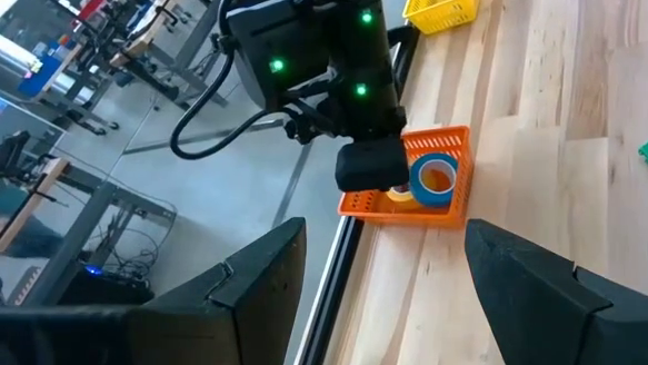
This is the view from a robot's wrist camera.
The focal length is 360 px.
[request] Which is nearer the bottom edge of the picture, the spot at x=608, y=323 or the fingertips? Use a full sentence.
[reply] The spot at x=608, y=323 is closer to the bottom edge than the fingertips.
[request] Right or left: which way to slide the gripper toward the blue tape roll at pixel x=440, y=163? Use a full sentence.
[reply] Horizontally, the blue tape roll at pixel x=440, y=163 is offset from the gripper to the right.
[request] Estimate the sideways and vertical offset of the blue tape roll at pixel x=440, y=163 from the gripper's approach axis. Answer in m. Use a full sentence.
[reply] Aligning the claw with the blue tape roll at pixel x=440, y=163 in the gripper frame takes 0.084 meters right and 0.069 meters down.
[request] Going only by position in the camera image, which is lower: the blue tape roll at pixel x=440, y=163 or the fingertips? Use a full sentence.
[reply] In the camera image, the fingertips appear lower than the blue tape roll at pixel x=440, y=163.
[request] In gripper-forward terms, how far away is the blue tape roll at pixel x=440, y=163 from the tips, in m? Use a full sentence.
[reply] Moving straight along its axis, the tool tip reaches the level of the blue tape roll at pixel x=440, y=163 after 0.299 meters.
